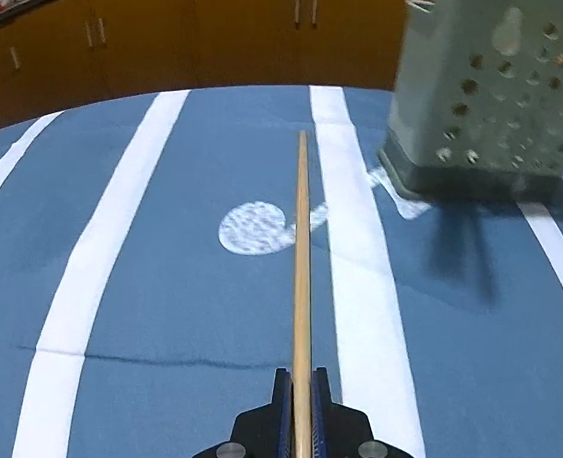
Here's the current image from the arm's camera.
### Please determine how far apart the surface at (351, 3) and the surface at (283, 23) are. Measure in centimeters. Digits only.
24.9

### State how much farther from the camera the surface at (351, 3) is than the surface at (433, 326). Measure in centimeters. Digits only.
96.6

### Estimate, in the real 3D scene, the distance from the surface at (337, 301) to the surface at (339, 332). Measure in centimeters. Digits only.
1.6

### What is the depth value of the surface at (339, 332)? Measure in centimeters. Digits only.
14.2

### I'd like to know the distance between the surface at (133, 73) and the surface at (234, 367). Measure in centimeters. Digits only.
143.3

### The surface at (337, 301) and the surface at (283, 23): which is further from the camera?
surface at (283, 23)

### Out of the surface at (133, 73) and the surface at (234, 367), which one is the farther away?
surface at (133, 73)

